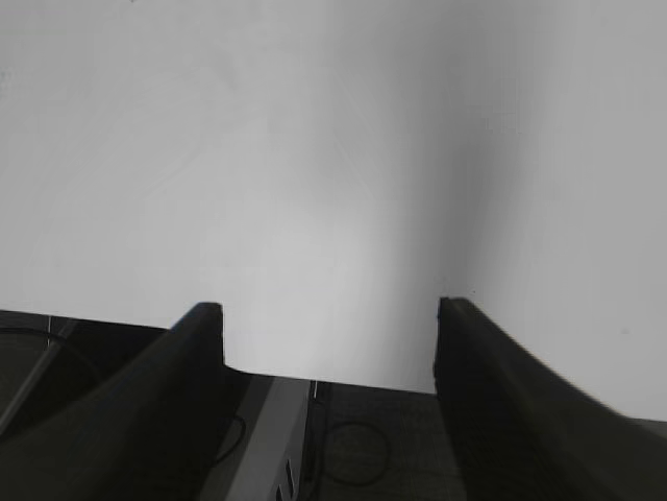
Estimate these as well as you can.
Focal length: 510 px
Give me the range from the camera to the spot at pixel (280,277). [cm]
33.8
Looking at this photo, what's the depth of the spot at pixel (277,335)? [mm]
345
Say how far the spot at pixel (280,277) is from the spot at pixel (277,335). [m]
0.041
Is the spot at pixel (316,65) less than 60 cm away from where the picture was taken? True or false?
True
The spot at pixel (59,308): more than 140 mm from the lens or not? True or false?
True
